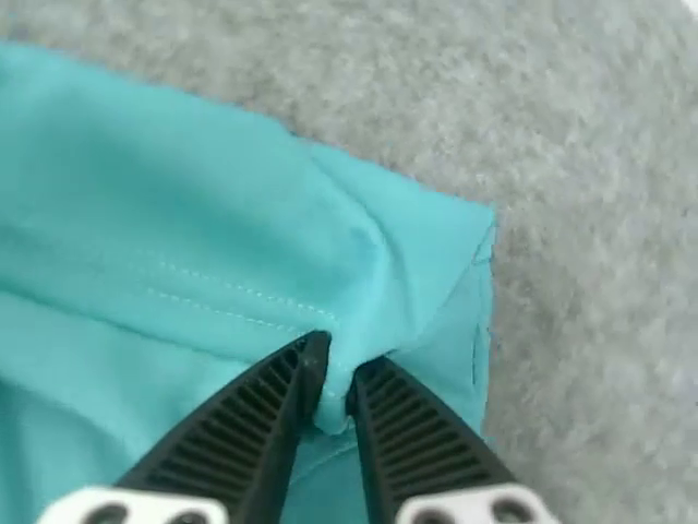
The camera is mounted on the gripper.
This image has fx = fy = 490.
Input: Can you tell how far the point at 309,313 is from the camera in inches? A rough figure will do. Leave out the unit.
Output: 5
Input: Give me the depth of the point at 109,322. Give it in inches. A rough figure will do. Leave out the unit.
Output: 5
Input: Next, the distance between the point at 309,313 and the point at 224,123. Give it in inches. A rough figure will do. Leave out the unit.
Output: 2
